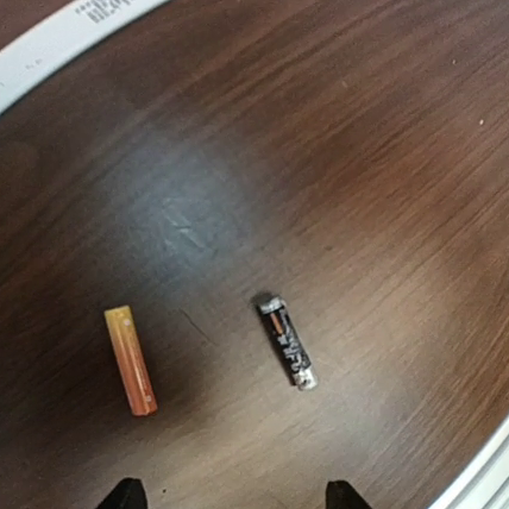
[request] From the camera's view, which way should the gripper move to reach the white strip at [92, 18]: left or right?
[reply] left
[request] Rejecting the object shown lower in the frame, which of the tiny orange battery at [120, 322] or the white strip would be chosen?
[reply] the white strip
